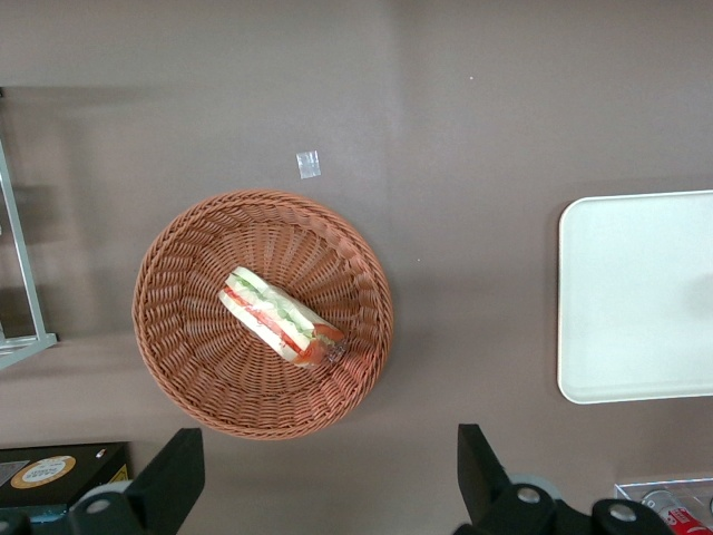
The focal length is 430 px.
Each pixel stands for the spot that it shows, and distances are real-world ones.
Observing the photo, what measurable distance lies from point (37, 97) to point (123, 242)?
0.190 meters

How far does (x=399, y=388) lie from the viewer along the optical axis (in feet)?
1.846

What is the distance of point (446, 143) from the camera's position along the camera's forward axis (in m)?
0.514

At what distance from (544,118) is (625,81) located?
0.335ft

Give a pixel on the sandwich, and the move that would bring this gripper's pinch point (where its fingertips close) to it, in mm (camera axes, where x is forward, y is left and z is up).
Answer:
[281,318], offset (280, 68, 7)

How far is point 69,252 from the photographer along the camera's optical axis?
53.3 centimetres

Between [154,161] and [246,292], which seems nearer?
[246,292]

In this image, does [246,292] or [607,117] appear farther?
[607,117]

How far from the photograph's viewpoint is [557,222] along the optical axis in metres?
0.529

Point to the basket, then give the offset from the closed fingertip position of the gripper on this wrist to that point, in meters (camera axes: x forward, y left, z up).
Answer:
(191, 369), offset (0.369, 0.197, -0.066)

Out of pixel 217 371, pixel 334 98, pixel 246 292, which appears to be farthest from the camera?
pixel 217 371

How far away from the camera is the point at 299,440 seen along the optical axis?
57.4 cm

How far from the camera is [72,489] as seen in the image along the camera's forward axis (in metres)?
0.467

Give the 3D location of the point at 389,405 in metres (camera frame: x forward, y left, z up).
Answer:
(0.566, -0.039, -0.172)

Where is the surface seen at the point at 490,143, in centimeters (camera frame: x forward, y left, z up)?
(51.4, -15.6, 15.6)

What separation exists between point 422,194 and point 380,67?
0.155m

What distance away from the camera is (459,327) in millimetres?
550

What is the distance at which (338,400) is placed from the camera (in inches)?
20.33

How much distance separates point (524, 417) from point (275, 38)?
0.563 meters
